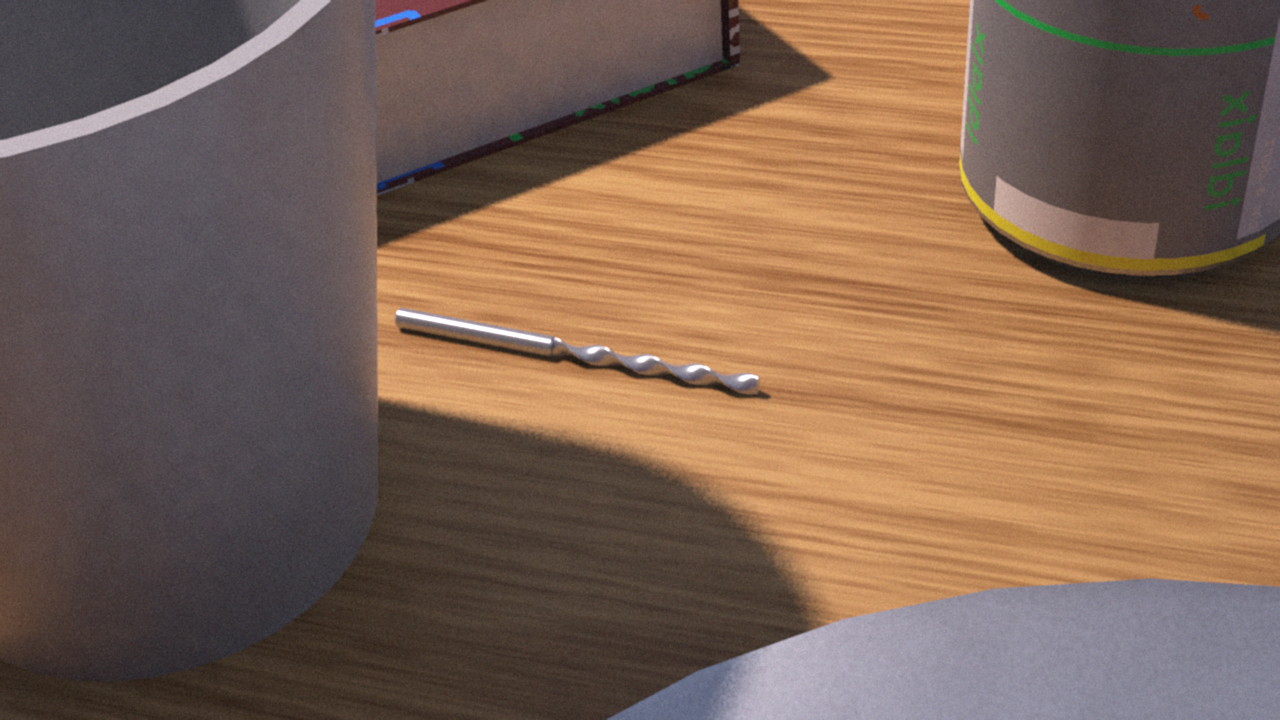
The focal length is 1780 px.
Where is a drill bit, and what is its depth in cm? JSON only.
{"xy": [565, 349], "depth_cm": 26.2}
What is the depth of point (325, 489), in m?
0.22
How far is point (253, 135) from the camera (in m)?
0.17
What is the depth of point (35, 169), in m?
0.16
